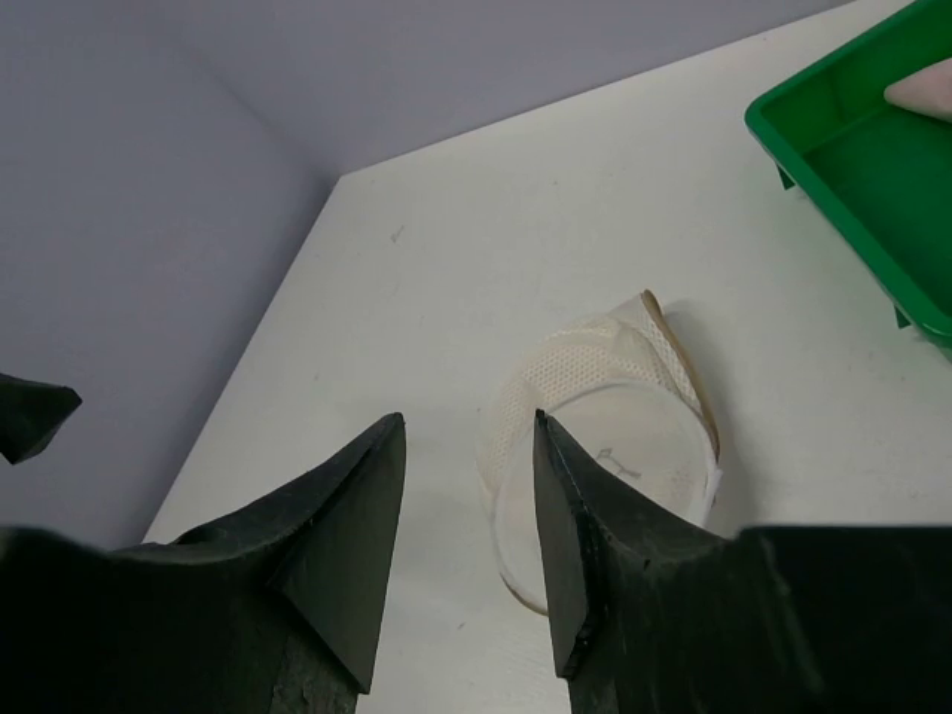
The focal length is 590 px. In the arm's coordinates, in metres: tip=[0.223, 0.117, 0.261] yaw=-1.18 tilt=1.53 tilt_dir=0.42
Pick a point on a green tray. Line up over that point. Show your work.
Green tray: at (848, 164)
Spot straight below the gripper: (758, 621)
Error right in the picture ~ 0.143 m
Error up in the picture ~ 0.292 m
Picture right, in the arm's axes = (cos(yaw), sin(yaw)) = (cos(-1.18), sin(-1.18)) = (0.381, -0.925)
Picture up, in the arm's axes = (-sin(yaw), cos(yaw)) = (0.925, 0.381)
Move = error right * picture right + error up * picture up = 0.143 * (0.381, -0.925) + 0.292 * (0.925, 0.381) = (0.325, -0.021) m
Goal = tip + move = (0.223, 0.117) + (0.325, -0.021) = (0.548, 0.096) m
Length of the move = sqrt(0.325**2 + (-0.021)**2) = 0.326 m
Lined up before the move (within 0.02 m)? 0.326 >= 0.02, so no
